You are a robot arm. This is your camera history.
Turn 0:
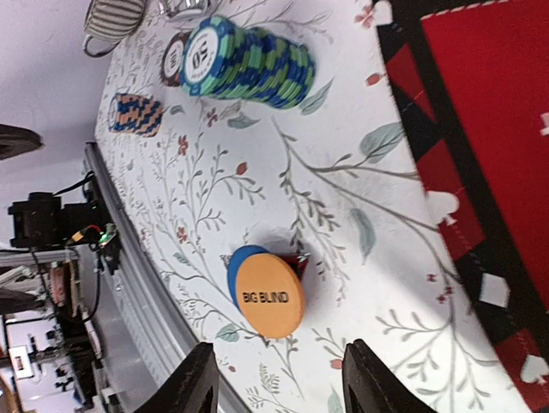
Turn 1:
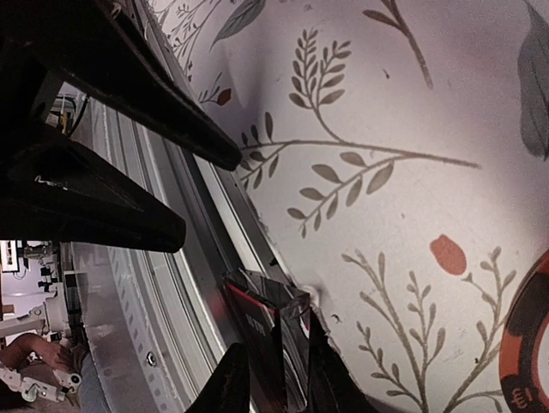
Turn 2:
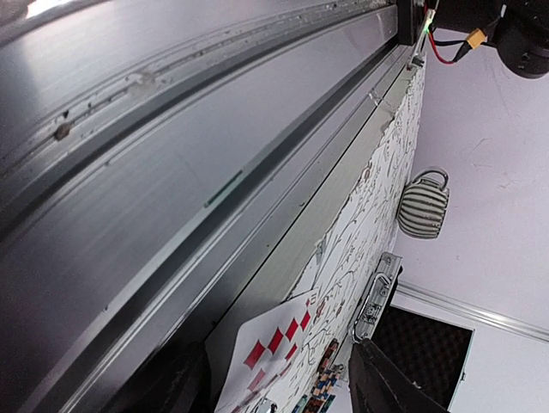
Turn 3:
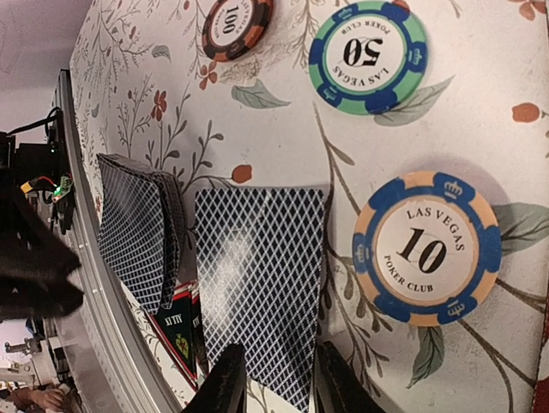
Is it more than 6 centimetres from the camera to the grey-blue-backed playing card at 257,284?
yes

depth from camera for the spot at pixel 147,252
The camera is 12.4 centimetres from the spot at pixel 147,252.

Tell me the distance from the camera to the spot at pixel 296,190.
The camera is 9.8 centimetres from the spot at pixel 296,190.

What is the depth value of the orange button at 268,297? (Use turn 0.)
Around 15.1 centimetres.

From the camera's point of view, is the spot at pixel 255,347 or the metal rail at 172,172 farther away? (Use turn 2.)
The spot at pixel 255,347 is the farther one.

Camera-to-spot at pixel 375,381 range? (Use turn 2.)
The camera is 6.9 centimetres from the spot at pixel 375,381.

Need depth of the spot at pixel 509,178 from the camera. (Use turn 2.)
45.0 centimetres, roughly.

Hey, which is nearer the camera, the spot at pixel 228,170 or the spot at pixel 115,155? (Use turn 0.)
The spot at pixel 228,170, I think.

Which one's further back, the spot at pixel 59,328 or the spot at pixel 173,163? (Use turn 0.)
The spot at pixel 59,328, I'd say.

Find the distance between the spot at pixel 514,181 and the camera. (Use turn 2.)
That's 44.6 centimetres.

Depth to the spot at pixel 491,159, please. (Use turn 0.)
It's roughly 9.0 centimetres from the lens.

